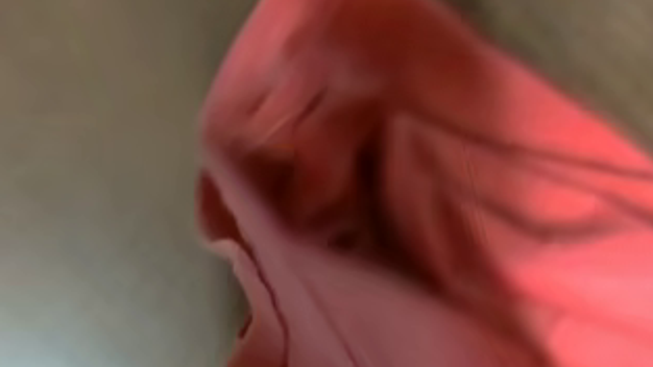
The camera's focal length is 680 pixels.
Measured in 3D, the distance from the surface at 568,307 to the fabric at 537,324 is 1.4 centimeters.
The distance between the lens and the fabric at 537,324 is 25.8 centimeters.
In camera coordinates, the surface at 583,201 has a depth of 27.1 centimeters.
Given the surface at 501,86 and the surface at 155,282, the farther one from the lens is the surface at 501,86.
